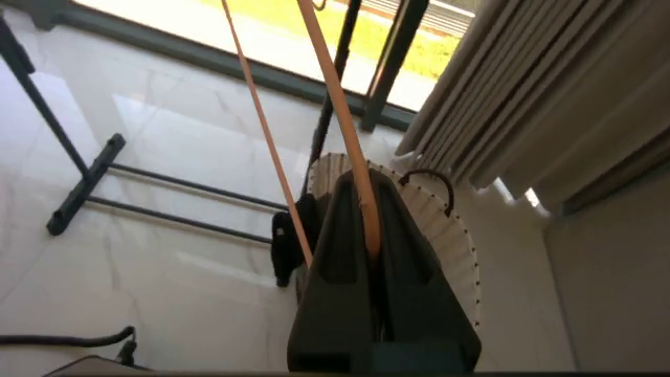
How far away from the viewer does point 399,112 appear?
1.553 meters

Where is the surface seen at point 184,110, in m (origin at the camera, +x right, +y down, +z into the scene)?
(-0.533, -0.285, 1.213)

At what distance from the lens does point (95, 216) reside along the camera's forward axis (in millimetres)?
1017

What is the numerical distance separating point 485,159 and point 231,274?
3.668 ft

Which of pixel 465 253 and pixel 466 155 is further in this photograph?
pixel 466 155

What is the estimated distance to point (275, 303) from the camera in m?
1.046

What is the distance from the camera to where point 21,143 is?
105.1cm

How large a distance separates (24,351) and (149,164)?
57.9 cm

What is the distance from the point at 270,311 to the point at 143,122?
2.544 feet

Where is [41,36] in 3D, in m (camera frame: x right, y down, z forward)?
(-1.068, -0.562, 1.220)

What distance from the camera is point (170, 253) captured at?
1.024m

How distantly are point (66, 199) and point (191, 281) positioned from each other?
1.431ft

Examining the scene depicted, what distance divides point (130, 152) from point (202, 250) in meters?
0.419

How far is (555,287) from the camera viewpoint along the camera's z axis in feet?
4.472

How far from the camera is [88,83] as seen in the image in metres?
1.185

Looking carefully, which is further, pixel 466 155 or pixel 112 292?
pixel 466 155

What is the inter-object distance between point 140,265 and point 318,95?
2.856ft

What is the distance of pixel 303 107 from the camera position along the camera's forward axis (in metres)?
1.327

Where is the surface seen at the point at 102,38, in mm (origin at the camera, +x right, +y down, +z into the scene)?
(-886, -581, 1280)

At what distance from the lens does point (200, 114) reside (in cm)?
121.8

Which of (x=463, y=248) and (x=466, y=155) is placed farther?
(x=466, y=155)
